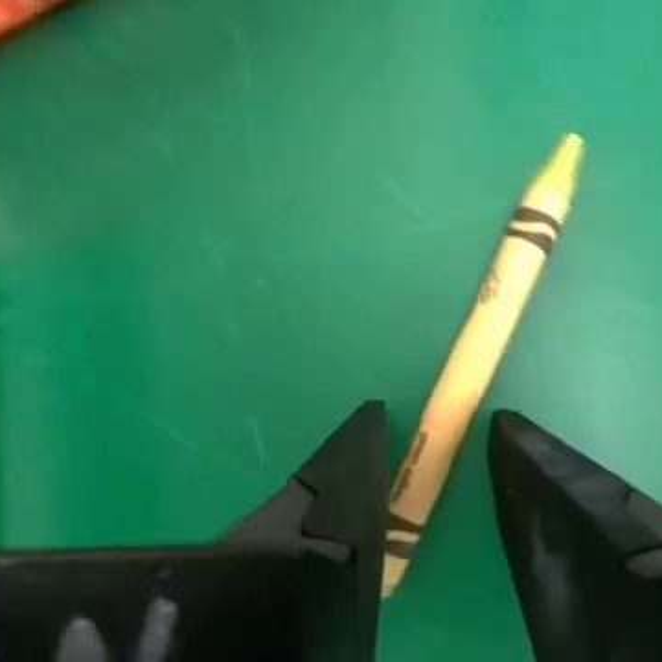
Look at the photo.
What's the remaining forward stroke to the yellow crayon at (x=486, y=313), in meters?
0.008 meters.
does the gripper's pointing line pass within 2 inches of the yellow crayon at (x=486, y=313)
Yes.
